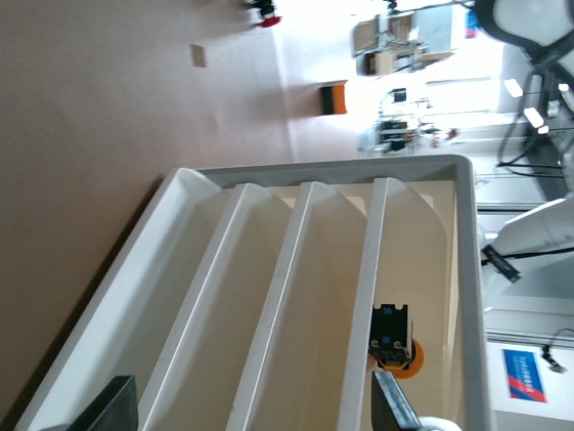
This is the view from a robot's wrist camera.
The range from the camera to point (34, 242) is 0.271 metres.
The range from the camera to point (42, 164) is 0.278 metres.
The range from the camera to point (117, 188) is 0.345 metres.
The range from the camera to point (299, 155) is 0.830 metres.
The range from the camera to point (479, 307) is 0.238 metres.
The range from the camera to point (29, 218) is 0.268 metres.
